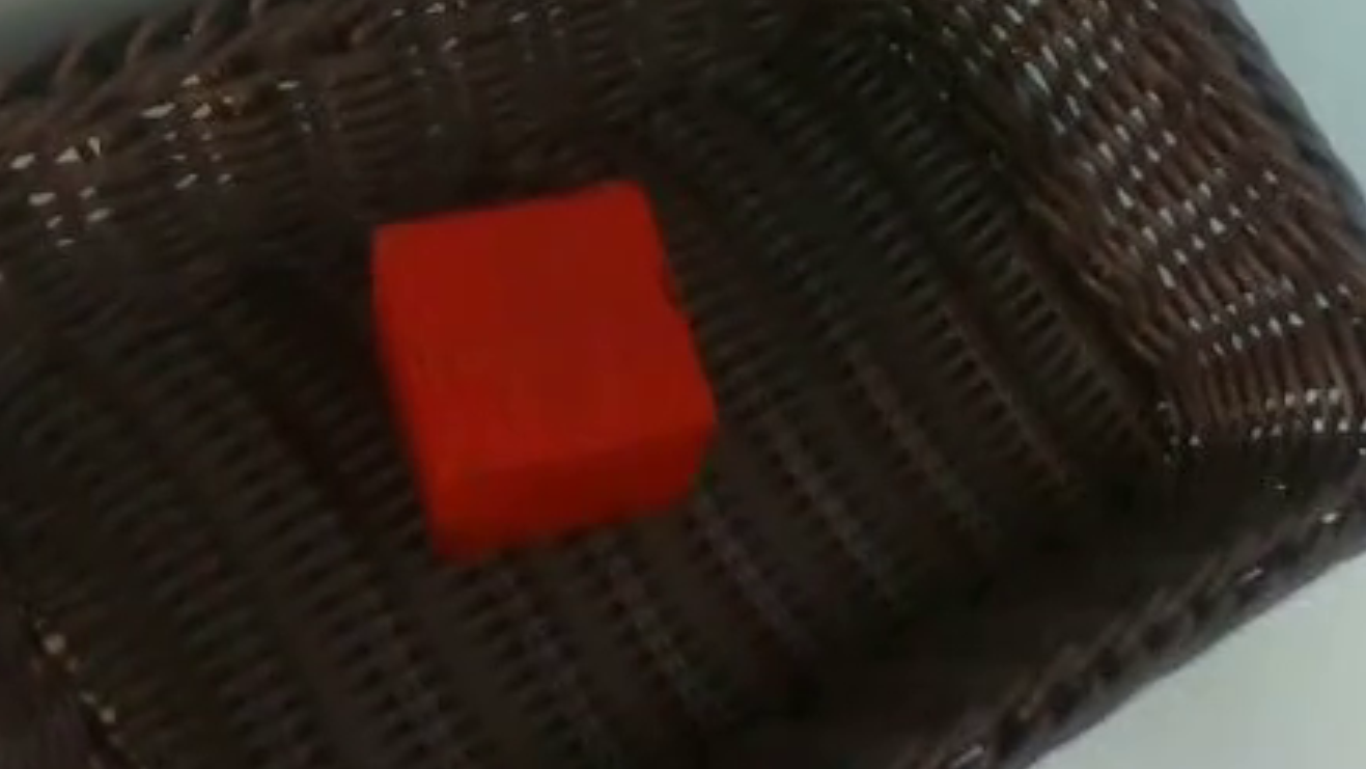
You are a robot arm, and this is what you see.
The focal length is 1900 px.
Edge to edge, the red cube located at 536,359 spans 5.1 centimetres.
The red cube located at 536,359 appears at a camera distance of 33.0 centimetres.
